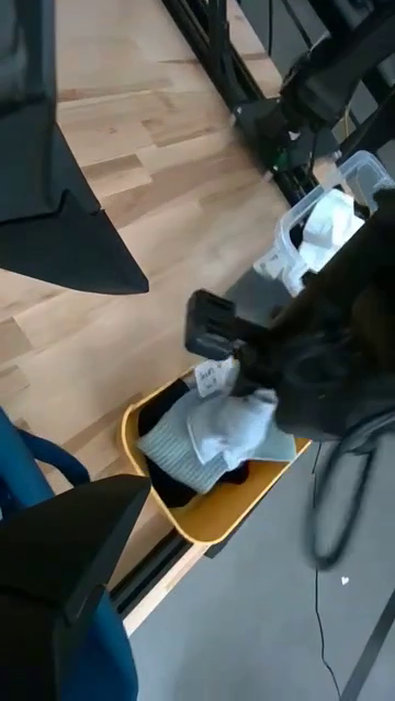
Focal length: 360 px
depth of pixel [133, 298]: 42.3 centimetres
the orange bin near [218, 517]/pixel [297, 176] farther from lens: Pixel [297, 176]
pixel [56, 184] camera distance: 5.6 centimetres
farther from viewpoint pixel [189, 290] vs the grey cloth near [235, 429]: Pixel [189, 290]
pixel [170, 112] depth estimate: 52.5 centimetres
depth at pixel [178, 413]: 34.6 centimetres
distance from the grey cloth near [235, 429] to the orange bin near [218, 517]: 8.9 centimetres
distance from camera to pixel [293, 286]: 38.1 centimetres
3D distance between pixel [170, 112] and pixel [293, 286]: 35.4 centimetres
